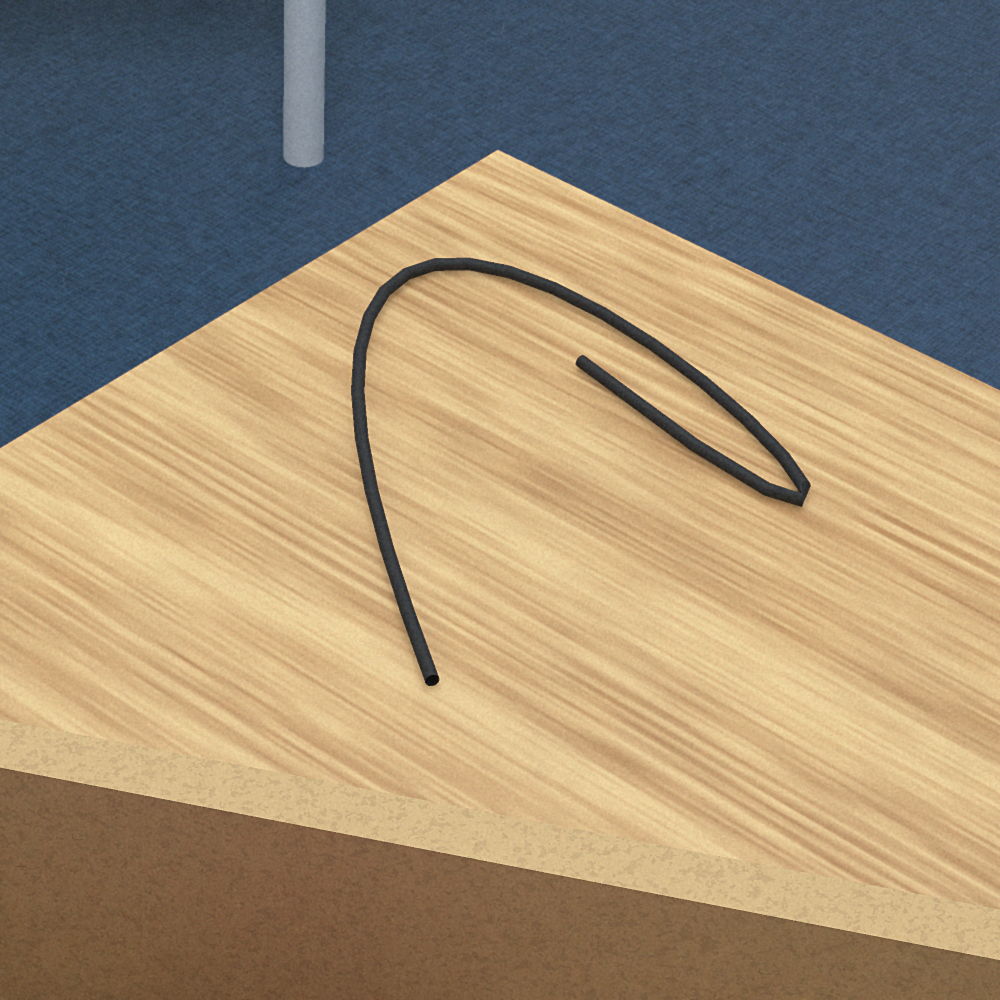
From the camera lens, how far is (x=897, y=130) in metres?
2.14

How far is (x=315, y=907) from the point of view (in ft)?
1.80

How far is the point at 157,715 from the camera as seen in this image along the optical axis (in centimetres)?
66.6

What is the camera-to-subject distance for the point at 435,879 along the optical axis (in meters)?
0.54

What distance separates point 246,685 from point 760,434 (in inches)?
6.24

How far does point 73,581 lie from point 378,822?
0.19m

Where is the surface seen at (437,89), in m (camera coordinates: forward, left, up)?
(2.151, 0.045, 0.298)

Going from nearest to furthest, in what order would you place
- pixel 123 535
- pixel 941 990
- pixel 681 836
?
pixel 941 990
pixel 681 836
pixel 123 535

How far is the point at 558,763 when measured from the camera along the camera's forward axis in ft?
2.17

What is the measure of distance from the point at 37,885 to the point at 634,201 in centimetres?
152.2

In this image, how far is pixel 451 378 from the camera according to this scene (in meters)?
0.77

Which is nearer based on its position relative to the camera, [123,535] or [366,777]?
[366,777]

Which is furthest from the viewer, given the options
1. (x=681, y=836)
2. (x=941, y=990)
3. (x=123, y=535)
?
(x=123, y=535)

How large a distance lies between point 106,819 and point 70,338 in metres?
1.37

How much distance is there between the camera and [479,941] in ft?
1.78

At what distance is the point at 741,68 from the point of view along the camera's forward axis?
2.19 metres

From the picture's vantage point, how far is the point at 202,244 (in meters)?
1.98

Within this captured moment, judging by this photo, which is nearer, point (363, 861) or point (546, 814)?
point (363, 861)

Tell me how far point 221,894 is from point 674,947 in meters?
0.09

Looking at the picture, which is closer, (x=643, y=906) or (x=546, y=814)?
(x=643, y=906)

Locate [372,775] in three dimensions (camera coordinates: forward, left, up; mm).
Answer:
(654, 28, -61)

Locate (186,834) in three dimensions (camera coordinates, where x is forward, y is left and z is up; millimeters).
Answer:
(543, 58, -61)

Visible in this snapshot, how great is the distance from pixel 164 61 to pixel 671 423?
4.819ft
